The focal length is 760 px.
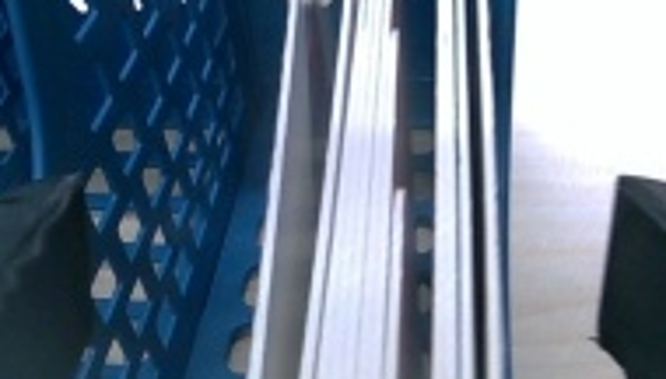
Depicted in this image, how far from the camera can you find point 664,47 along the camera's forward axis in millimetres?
326

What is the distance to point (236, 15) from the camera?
260mm

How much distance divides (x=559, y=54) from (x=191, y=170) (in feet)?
0.589

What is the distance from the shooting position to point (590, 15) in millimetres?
348

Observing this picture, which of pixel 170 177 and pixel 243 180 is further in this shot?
pixel 243 180

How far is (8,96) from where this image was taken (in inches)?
10.58

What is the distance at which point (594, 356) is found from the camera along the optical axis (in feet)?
0.724

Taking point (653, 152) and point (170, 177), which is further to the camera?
point (653, 152)

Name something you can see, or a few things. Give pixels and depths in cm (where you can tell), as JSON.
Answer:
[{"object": "perforated divider", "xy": [117, 71], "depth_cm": 17.4}, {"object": "sheets", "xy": [380, 282]}]

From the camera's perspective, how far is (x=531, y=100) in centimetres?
30.7

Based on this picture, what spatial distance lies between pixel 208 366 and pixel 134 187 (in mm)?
66

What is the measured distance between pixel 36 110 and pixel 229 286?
11.6 centimetres

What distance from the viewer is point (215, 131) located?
249 millimetres

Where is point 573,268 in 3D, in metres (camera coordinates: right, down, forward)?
(0.075, 0.025, 0.244)

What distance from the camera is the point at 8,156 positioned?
27.2 centimetres

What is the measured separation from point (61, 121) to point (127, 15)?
0.134 feet

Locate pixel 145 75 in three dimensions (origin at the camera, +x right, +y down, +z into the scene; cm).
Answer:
(-4.8, -2.9, 19.0)
